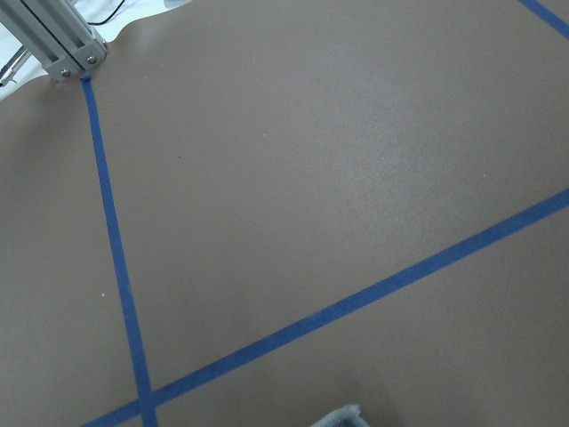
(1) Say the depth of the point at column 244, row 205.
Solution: approximately 12.8 inches
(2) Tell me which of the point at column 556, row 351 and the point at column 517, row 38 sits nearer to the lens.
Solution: the point at column 556, row 351
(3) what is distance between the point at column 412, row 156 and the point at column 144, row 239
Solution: approximately 8.7 inches
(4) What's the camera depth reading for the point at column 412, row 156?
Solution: approximately 12.0 inches
